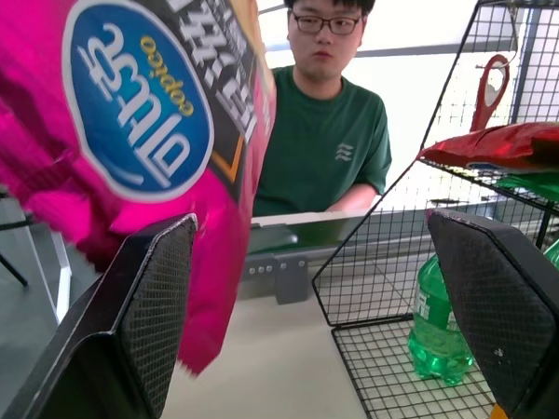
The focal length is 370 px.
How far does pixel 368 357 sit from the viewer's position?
1.278ft

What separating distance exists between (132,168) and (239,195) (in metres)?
0.06

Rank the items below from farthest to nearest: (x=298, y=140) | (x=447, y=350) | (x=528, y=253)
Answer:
(x=298, y=140) > (x=447, y=350) > (x=528, y=253)

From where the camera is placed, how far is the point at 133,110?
102 mm

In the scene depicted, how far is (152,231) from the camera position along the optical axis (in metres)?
0.08

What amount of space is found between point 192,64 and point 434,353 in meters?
0.34

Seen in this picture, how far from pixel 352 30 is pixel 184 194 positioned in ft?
2.52

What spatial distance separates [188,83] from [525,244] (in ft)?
0.35

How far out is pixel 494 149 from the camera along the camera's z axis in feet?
0.76

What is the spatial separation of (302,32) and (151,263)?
80.4 centimetres

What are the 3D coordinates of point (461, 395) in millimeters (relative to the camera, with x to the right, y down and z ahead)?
(170, 174, 343)

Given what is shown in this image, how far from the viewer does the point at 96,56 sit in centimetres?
9.1

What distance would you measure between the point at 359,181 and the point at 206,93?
3.034 feet

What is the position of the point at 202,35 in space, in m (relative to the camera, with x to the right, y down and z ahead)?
(-0.028, -0.063, 0.132)

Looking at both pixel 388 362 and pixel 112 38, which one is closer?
pixel 112 38

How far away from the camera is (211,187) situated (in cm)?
13.4

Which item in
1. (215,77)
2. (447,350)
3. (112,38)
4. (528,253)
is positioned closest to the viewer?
(528,253)

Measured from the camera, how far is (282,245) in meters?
0.48

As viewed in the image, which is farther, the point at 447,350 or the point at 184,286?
the point at 447,350

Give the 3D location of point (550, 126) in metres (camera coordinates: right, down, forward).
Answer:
(0.154, -0.048, 0.208)

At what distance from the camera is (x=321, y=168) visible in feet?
3.09

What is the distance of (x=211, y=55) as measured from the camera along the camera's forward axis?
136 millimetres

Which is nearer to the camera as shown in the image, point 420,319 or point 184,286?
point 184,286
